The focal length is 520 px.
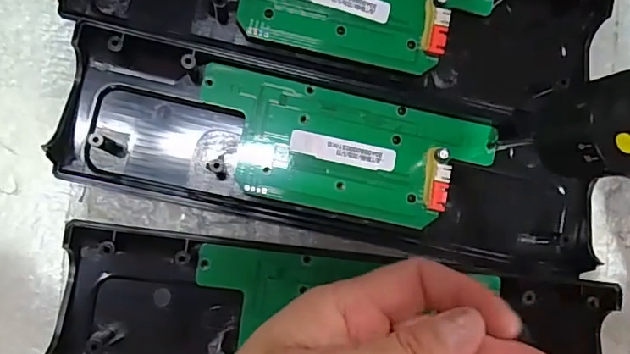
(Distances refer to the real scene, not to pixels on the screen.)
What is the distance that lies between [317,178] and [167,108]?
0.246 feet

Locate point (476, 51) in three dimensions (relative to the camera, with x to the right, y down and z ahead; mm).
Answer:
(80, -63, 257)

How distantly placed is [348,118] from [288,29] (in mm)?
50

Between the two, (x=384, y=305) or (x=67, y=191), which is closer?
(x=384, y=305)

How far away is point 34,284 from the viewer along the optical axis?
0.227 metres

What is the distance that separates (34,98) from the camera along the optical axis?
232mm

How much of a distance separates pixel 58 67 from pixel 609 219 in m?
0.277

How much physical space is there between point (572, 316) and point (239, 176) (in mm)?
173

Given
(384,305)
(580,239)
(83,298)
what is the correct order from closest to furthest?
(384,305), (83,298), (580,239)

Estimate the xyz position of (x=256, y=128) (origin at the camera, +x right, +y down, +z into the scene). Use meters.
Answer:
(-0.027, -0.022, 0.233)

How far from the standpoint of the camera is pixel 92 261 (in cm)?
22.9

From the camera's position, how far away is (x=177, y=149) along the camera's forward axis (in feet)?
0.769

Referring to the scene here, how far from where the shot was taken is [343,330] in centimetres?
17.1

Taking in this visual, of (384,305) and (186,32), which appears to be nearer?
(384,305)

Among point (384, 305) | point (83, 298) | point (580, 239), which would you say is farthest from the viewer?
point (580, 239)

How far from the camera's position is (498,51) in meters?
0.258

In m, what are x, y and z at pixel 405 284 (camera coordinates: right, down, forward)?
(0.032, 0.038, 0.184)

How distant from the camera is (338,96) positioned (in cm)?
23.9

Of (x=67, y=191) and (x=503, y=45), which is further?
(x=503, y=45)

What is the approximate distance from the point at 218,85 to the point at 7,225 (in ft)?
0.367

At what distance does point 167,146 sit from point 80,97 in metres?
0.042

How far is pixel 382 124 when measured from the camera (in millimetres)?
242

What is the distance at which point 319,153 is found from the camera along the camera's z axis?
23.7 cm
